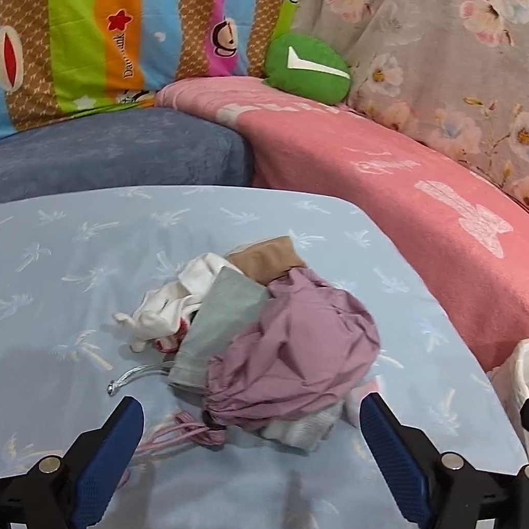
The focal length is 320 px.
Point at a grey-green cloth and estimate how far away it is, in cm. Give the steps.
Location: (235, 299)
Edges: (186, 389), (248, 278)
Apparent span = sqrt((248 - 186)^2 + (389 - 278)^2) = 127 px
Physical span: about 9.2 cm
Depth = focal length * physical span / apparent span = 320 * 9.2 / 127 = 23.2 cm
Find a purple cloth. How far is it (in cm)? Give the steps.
Location: (312, 343)
Edges: (245, 327), (338, 401)
Apparent span = sqrt((338 - 245)^2 + (401 - 327)^2) = 119 px
Physical span: about 7.0 cm
Depth = focal length * physical span / apparent span = 320 * 7.0 / 119 = 18.8 cm
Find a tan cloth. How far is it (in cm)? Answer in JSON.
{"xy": [263, 262], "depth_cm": 26.1}
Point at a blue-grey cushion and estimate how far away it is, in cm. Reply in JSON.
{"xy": [146, 146], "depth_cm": 56.8}
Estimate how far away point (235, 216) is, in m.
0.389
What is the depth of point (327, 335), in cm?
19.9
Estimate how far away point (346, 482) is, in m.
0.191
